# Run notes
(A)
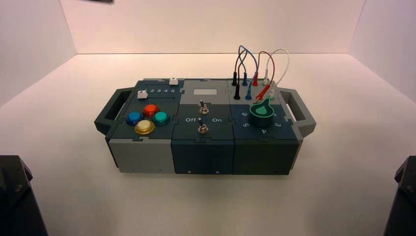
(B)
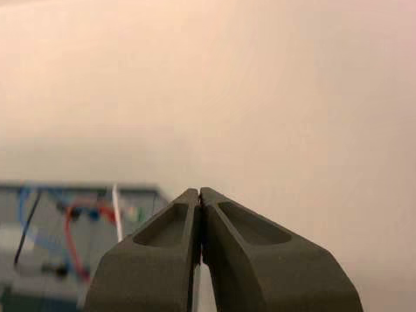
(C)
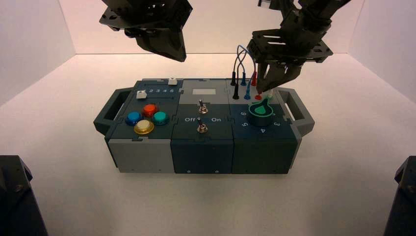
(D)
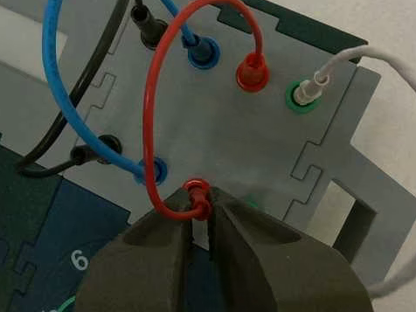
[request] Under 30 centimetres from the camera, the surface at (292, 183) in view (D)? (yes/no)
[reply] Yes.
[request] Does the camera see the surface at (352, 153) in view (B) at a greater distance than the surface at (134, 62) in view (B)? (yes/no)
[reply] No.
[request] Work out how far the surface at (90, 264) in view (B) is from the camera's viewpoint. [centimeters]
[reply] Maybe 34.8 centimetres.
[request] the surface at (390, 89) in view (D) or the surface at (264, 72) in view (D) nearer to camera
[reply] It looks like the surface at (264, 72) in view (D) is nearer.
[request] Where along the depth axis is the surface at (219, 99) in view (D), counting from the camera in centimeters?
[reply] Roughly 16.2 centimetres from the viewpoint.
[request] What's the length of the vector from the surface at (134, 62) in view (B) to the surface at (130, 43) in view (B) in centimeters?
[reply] Best guess: 3.8 centimetres.
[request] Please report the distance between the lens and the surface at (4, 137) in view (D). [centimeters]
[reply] 17.3 centimetres from the camera.
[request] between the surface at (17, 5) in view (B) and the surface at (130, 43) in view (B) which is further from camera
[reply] I think the surface at (17, 5) in view (B).
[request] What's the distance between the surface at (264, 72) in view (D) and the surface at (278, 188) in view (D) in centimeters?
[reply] About 5.0 centimetres.
